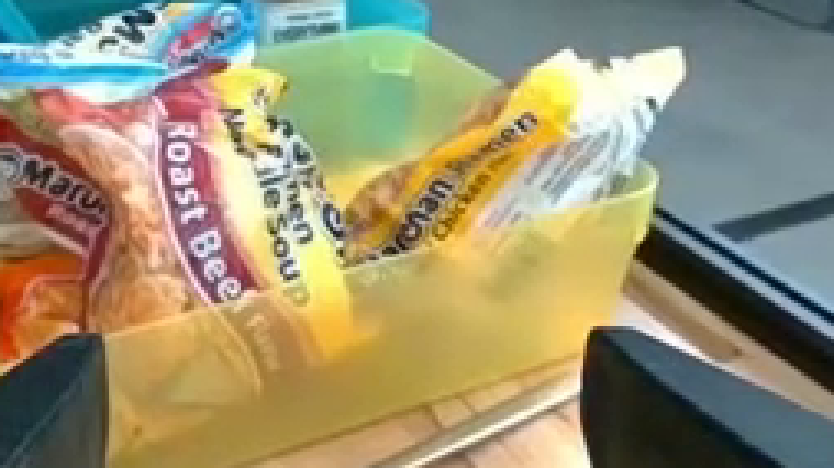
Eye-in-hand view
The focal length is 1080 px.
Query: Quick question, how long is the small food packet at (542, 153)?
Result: 11.3 centimeters
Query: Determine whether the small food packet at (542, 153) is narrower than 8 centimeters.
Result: yes
